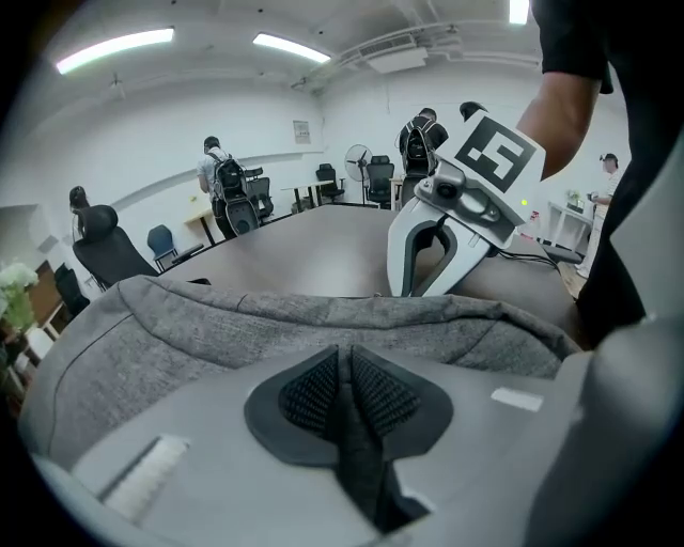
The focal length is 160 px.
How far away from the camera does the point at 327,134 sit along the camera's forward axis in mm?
3243

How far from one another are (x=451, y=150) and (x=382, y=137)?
12.074 ft

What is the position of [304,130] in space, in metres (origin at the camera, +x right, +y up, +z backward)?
(-0.904, 3.068, -2.896)

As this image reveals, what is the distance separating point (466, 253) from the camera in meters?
0.12

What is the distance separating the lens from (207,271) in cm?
29.7

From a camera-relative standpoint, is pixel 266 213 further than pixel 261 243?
Yes

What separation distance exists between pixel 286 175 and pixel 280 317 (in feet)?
12.28

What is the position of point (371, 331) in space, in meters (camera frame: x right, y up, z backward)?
(0.021, -0.050, -0.123)

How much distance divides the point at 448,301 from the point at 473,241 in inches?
2.29

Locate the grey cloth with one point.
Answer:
(215, 332)

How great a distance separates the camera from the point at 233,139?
195.3cm

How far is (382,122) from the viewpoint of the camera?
8.253 ft

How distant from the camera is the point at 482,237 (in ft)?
0.38

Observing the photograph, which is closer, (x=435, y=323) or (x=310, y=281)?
(x=435, y=323)

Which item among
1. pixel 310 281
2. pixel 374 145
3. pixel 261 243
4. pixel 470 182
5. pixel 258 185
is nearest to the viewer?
pixel 470 182

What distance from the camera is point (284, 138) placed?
2.66 m

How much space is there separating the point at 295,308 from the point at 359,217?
0.42m

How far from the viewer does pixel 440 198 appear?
0.421ft
